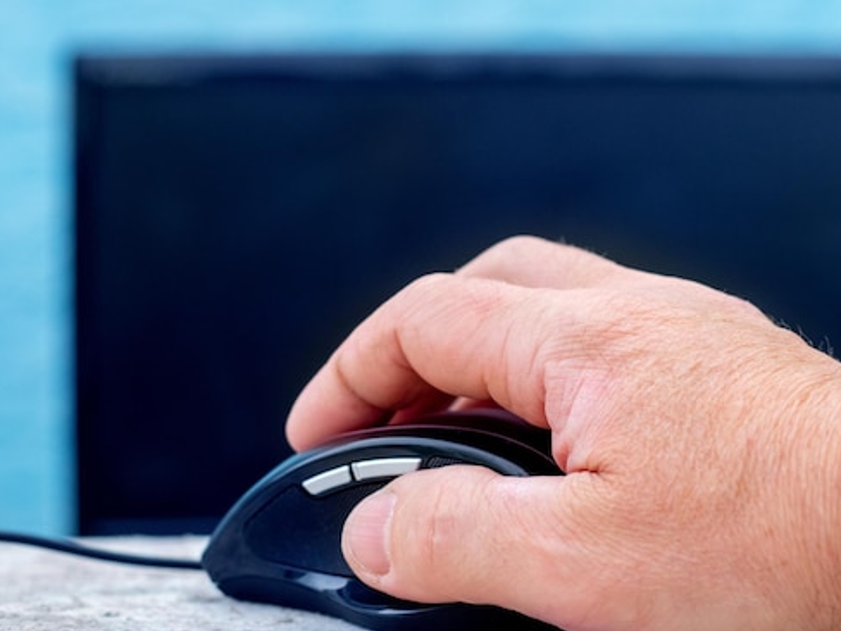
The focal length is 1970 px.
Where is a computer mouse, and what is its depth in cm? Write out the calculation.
Position in the image: (323, 500)
Edges: (205, 569), (557, 473)
Size in pixels = √((557 − 205)² + (569 − 473)²) = 365 px
Real size ≈ 9.8 cm
Depth = focal length × real size ÷ size in pixels = 1970 × 9.8 ÷ 365 = 52.9 cm
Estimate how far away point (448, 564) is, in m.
0.471
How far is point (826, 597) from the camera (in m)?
0.439
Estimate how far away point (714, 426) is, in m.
0.449
